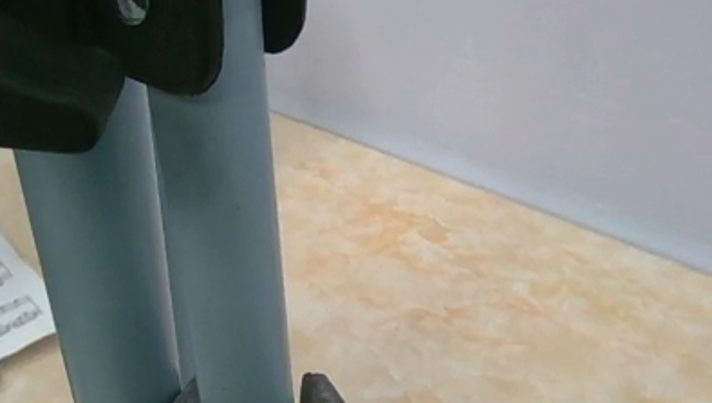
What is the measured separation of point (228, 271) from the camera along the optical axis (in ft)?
0.341

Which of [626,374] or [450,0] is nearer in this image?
[626,374]

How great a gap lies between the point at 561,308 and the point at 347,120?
0.319 metres

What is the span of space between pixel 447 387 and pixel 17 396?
0.841ft

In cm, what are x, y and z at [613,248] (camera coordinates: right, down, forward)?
(19.2, 3.7, 60.5)

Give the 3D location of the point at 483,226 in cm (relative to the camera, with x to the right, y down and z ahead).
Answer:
(9.8, 2.1, 62.4)

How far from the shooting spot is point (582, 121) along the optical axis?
0.637 meters

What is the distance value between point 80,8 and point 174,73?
1.3cm

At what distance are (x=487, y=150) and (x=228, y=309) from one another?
2.000 feet

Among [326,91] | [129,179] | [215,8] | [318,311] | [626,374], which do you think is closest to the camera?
[215,8]

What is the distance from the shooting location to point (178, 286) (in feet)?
0.361

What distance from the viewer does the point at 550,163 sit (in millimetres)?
667

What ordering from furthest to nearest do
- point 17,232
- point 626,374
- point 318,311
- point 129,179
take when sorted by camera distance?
point 17,232 > point 318,311 > point 626,374 > point 129,179

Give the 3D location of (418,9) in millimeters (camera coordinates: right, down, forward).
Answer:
(50, -160, 687)

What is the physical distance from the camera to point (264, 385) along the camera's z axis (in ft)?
0.363

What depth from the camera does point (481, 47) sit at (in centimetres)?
66.5

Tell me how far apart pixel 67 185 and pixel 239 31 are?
0.105ft

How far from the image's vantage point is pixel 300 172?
26.97 inches

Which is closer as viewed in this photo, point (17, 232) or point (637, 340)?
point (637, 340)

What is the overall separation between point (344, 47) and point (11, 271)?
1.210 feet

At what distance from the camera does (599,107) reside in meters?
0.625

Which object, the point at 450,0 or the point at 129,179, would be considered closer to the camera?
the point at 129,179

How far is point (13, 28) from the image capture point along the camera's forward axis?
0.088 m
